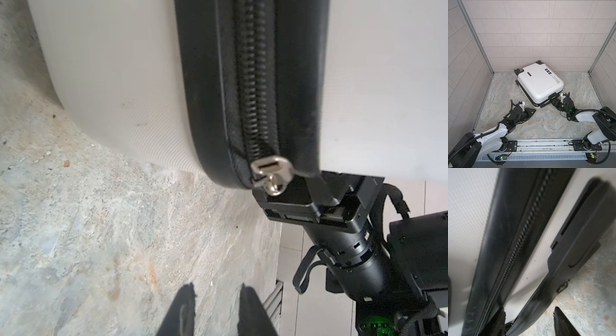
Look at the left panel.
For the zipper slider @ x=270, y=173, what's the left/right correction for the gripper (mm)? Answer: Right: 18 millimeters.
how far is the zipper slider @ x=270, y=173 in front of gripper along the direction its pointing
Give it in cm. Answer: 1.6 centimeters.
